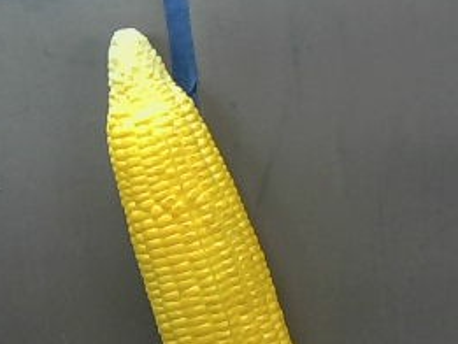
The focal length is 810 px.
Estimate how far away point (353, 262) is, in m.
0.366
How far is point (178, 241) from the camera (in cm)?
31.9
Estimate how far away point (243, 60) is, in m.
0.356
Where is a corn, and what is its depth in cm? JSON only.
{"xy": [216, 311], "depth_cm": 32.0}
